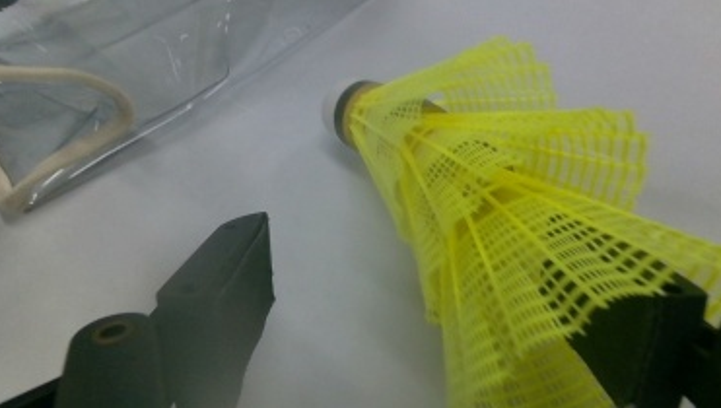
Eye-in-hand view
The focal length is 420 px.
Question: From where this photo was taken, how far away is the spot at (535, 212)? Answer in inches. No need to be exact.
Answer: About 3 inches.

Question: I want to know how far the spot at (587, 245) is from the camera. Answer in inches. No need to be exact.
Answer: Its depth is about 3 inches.

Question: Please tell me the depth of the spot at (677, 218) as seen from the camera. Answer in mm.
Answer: I'd estimate 128 millimeters.

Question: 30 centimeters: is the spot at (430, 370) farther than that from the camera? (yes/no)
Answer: No.

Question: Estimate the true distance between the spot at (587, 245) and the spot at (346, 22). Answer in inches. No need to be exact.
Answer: It's about 8 inches.

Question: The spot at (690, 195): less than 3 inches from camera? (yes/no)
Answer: No.

